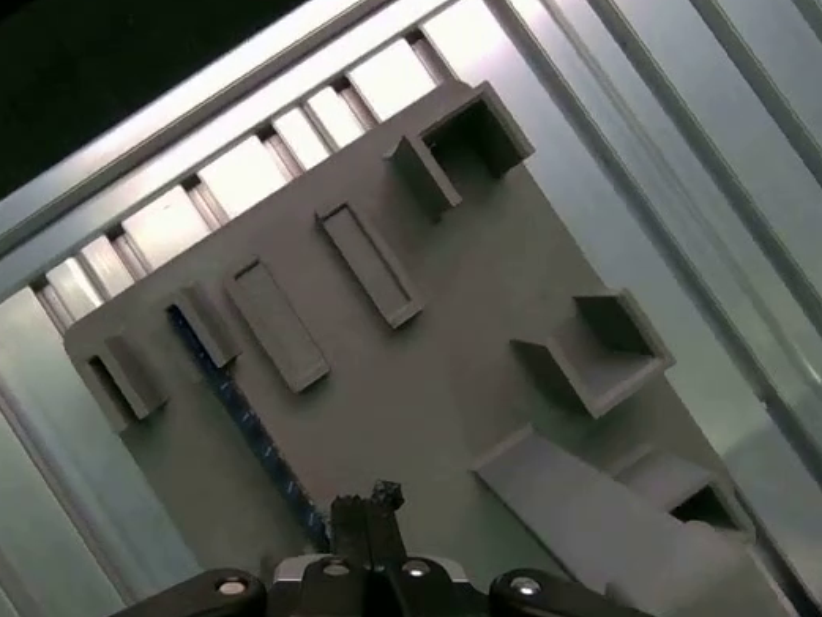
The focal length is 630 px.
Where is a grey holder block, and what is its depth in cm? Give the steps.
Pixel: (605, 352)
Edges: (547, 385), (644, 318)
Apparent size = √((644 - 547)² + (385 - 318)²) = 118 px
True size ≈ 4.5 cm
Distance from the camera = focal length · true size / apparent size = 630 · 4.5 / 118 = 24.0 cm
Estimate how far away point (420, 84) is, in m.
0.276
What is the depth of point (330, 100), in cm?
27.6
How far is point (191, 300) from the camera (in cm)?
24.9
